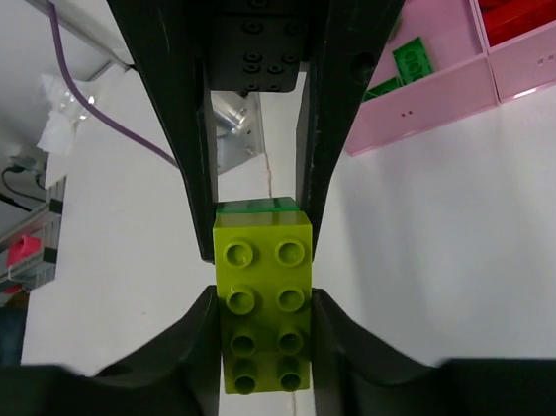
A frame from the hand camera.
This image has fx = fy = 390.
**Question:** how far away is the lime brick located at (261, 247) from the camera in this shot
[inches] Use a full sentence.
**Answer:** The camera sees the lime brick located at (261, 247) at a depth of 5.0 in.

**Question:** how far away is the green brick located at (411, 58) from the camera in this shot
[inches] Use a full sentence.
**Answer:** The camera sees the green brick located at (411, 58) at a depth of 15.8 in.

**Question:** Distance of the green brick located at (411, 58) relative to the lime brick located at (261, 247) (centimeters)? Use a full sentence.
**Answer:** The vector from the lime brick located at (261, 247) to the green brick located at (411, 58) has a length of 36.7 cm.

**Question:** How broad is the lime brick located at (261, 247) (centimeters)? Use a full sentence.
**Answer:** The lime brick located at (261, 247) measures 3.0 cm across.

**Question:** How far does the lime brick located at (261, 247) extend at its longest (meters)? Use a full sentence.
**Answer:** Based on the photo, the length of the lime brick located at (261, 247) is estimated at 0.064 m.

